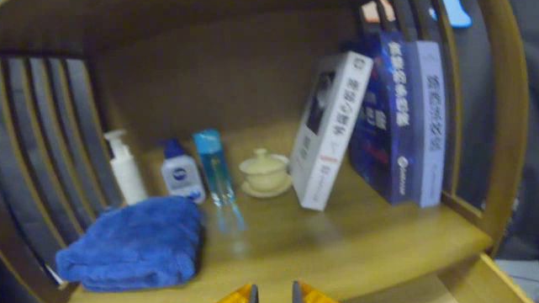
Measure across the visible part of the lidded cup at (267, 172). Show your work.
True size ≈ 7.4 cm
Opposite edges: (242, 175), (288, 170)
Size in the image = √((288 - 242)² + (175 - 170)²) = 46 px
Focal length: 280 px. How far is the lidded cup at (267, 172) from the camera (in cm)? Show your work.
Distance from the camera = focal length · true size / size in the image = 280 · 7.4 / 46 = 45.0 cm
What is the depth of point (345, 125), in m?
0.349
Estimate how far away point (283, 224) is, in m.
0.380
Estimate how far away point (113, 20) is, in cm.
27.3
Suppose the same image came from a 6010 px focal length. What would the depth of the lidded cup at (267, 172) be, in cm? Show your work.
Distance from the camera = focal length · true size / size in the image = 6010 · 7.4 / 46 = 966.8 cm
